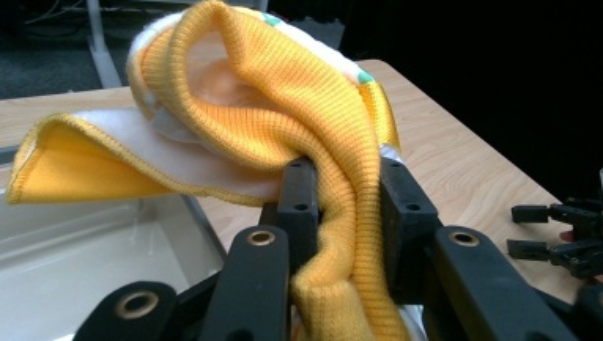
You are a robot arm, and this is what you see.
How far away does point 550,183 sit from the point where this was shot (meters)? Approximately 0.875m
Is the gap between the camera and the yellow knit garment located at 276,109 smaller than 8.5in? Yes
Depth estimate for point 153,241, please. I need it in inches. Approximately 11.6in
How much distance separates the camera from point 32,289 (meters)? Approximately 0.247m
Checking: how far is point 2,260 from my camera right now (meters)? Approximately 0.252m
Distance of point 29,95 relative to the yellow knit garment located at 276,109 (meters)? Approximately 1.546m
